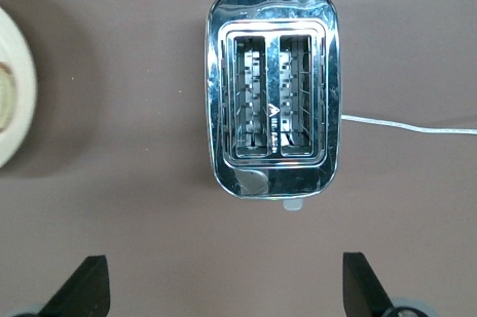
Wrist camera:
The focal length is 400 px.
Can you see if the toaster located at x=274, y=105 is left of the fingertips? no
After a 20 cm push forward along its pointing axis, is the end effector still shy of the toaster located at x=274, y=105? yes
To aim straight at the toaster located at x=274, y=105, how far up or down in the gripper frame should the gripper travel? Roughly 4 cm up.
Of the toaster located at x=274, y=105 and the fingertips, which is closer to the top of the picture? The toaster located at x=274, y=105 is closer to the top edge than the fingertips.
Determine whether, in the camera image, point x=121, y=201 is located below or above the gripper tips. Point x=121, y=201 appears above the gripper tips in the camera image.
